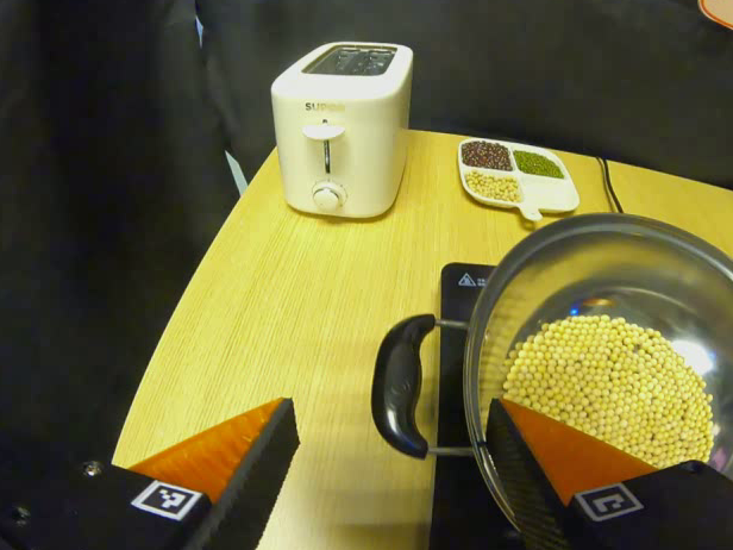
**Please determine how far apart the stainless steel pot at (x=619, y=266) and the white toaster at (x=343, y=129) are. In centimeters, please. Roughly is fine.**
26 centimetres

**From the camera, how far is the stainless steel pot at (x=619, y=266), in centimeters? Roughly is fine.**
24 centimetres

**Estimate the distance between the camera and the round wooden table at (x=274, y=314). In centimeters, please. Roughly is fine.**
32 centimetres

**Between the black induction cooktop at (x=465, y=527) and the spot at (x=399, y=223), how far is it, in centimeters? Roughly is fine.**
33 centimetres

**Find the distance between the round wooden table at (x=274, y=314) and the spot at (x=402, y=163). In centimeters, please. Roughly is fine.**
23 centimetres

